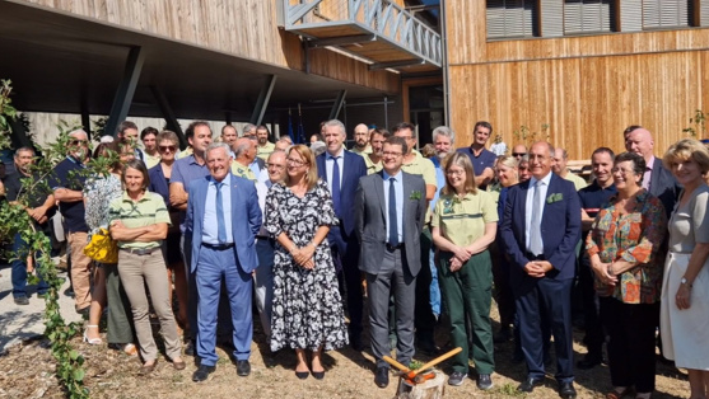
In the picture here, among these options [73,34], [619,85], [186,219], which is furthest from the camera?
[619,85]

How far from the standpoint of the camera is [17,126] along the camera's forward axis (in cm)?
974

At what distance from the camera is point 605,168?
5.17m

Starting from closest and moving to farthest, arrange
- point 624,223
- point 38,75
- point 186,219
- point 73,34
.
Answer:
point 624,223
point 186,219
point 73,34
point 38,75

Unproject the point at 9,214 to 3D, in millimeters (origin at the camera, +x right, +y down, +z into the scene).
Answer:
(-2484, 106, 4461)

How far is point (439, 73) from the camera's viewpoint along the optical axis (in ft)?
64.8

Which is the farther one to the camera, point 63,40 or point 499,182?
point 63,40

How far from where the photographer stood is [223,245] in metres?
4.97

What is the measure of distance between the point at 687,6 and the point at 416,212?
50.2 ft

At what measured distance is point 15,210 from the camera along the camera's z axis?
447cm

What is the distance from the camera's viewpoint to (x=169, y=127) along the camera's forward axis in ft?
51.4

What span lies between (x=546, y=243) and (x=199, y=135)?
124 inches

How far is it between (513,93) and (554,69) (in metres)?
1.25

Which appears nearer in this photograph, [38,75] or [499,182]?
[499,182]

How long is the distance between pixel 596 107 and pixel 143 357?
578 inches

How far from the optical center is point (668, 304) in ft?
13.1

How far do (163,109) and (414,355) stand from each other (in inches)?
430

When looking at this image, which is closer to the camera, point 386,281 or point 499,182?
point 386,281

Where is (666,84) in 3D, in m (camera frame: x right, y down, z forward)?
(8.30, -3.07, 16.38)

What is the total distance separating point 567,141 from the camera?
55.0 feet

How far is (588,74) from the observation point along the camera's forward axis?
16618 mm

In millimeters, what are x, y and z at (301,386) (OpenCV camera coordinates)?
(-418, 1469, 4816)

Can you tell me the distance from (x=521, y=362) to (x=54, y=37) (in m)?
7.06
